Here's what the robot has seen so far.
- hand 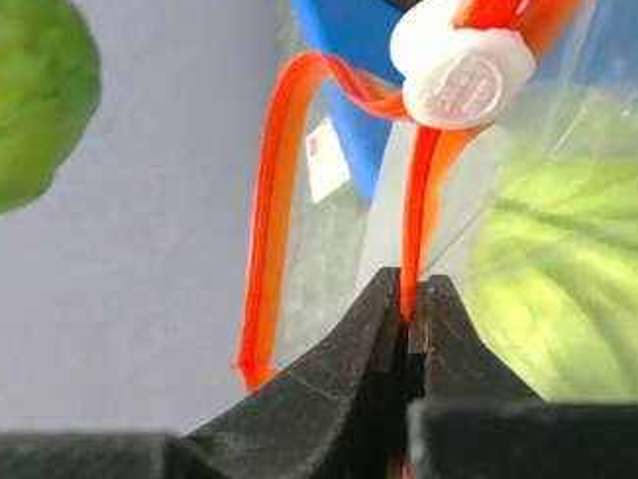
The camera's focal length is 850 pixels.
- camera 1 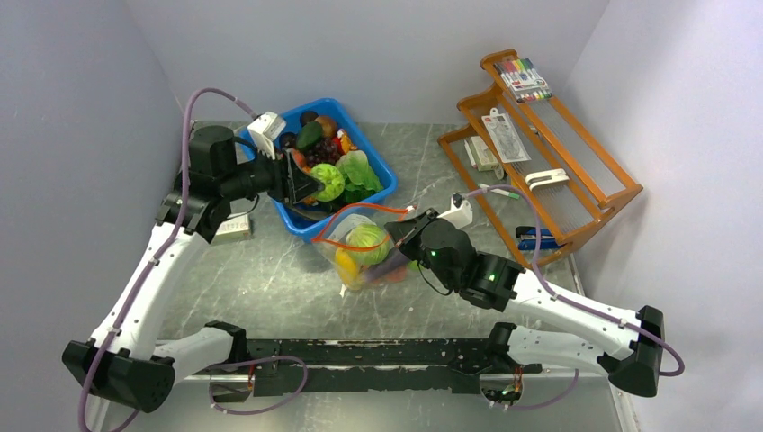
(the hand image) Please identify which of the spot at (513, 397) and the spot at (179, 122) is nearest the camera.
the spot at (513, 397)
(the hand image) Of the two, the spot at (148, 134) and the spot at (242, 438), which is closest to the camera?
the spot at (242, 438)
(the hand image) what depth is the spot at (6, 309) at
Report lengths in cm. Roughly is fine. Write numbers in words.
seventy-two centimetres
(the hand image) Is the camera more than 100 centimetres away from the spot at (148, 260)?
no
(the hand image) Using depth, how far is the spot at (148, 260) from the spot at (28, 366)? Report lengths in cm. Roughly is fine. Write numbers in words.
thirteen centimetres
